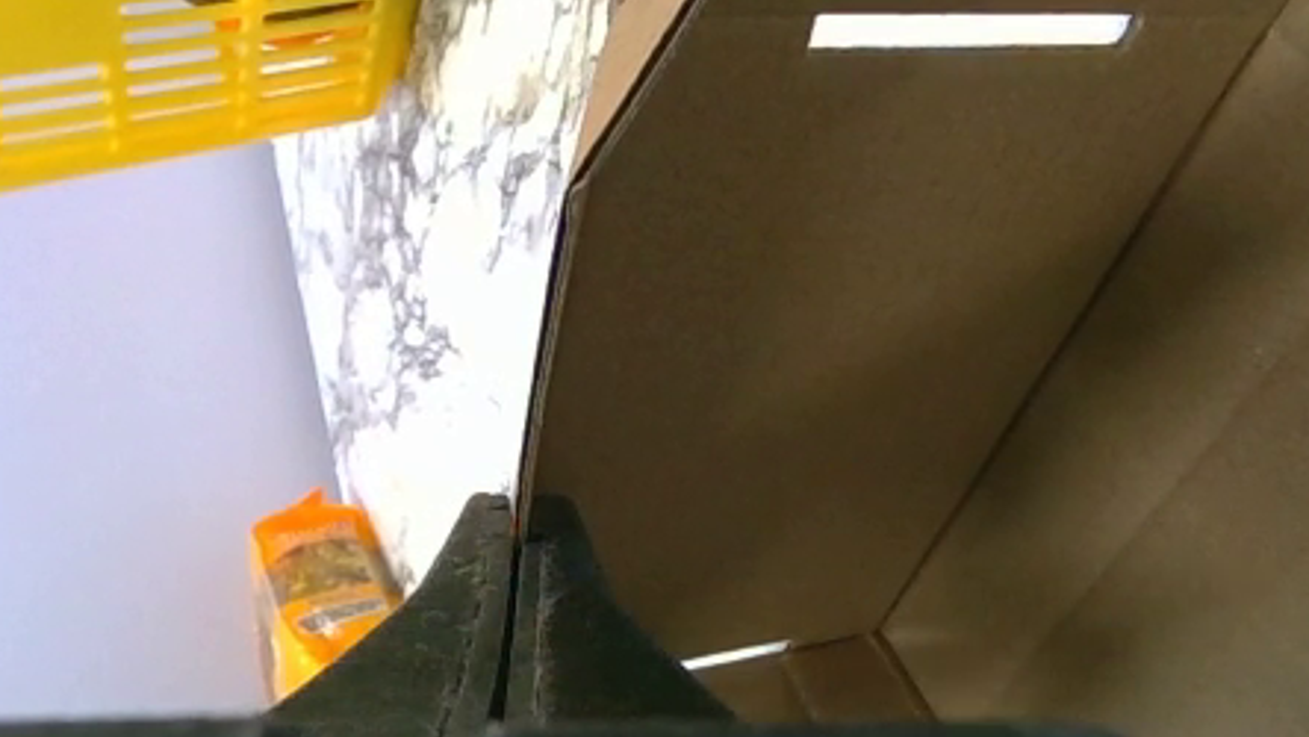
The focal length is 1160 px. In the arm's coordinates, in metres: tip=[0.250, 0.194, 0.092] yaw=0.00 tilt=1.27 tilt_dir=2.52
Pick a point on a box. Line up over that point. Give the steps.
Box: pixel (1003, 381)
Where the gripper would land: (1039, 442)
Offset right in the image ≈ -0.004 m
Offset up in the image ≈ 0.010 m
Image right, in the arm's axes = (cos(yaw), sin(yaw)) = (cos(0.00), sin(0.00)) = (1.000, 0.000)
Image up, in the arm's axes = (-sin(yaw), cos(yaw)) = (0.000, 1.000)
Move = offset right · image right + offset up · image up = -0.004 · (1.000, 0.000) + 0.010 · (0.000, 1.000) = (-0.004, 0.010) m
New position = tip + move = (0.250, 0.194) + (-0.004, 0.010) = (0.246, 0.204) m
Length of the move = √((-0.004)² + 0.010²) = 0.011 m
Lined up to begin with (within 0.02 m)? 0.011 < 0.02, so yes
